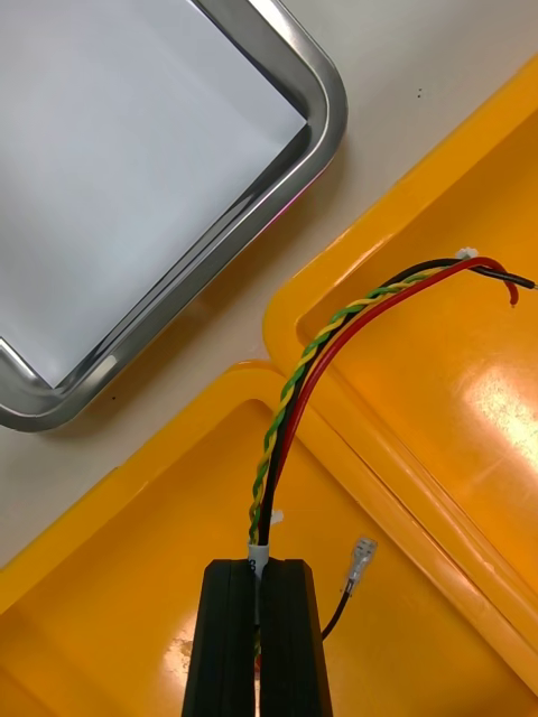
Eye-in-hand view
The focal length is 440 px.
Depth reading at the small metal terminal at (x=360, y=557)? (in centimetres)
The small metal terminal at (x=360, y=557) sits about 28.1 centimeters away.
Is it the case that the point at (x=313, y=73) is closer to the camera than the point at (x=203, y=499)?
yes
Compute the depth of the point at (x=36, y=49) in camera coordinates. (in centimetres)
I'd say 23.8 centimeters.
